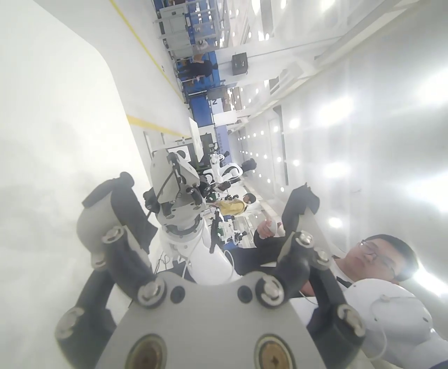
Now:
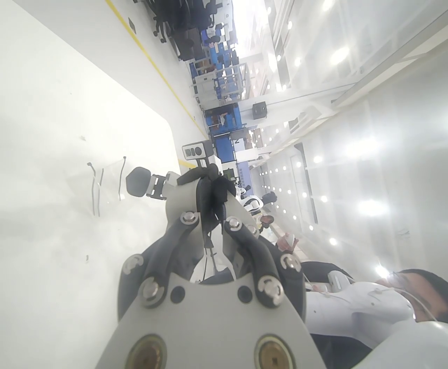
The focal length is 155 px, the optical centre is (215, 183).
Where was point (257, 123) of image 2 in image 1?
[237, 80]
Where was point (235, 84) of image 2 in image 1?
[211, 26]
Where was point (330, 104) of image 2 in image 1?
[313, 61]
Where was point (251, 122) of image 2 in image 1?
[230, 78]
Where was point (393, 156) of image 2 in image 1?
[363, 121]
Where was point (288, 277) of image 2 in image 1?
on the gripper
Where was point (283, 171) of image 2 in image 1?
[260, 135]
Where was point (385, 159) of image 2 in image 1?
[355, 125]
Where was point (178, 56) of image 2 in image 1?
out of view
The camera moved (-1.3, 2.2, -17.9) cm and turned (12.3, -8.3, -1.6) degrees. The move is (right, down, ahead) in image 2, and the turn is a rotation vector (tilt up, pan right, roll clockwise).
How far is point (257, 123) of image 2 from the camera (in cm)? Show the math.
Match in image 1: (237, 80)
Lens distortion: small
Corrected for the turn = (237, 80) rotated by (-12.3, 8.3, 1.6) degrees = (259, 121)
Shift in x = 259 − 257 = 2 px, too small to triangulate
Depth by eye ≈ 523.8 cm
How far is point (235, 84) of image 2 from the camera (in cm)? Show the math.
Match in image 1: (211, 26)
Lens distortion: small
Corrected for the turn = (211, 26) rotated by (-12.3, 8.3, 1.6) degrees = (236, 81)
Shift in y = 81 − 84 = -3 px, too small to triangulate
Depth by eye ≈ 484.8 cm
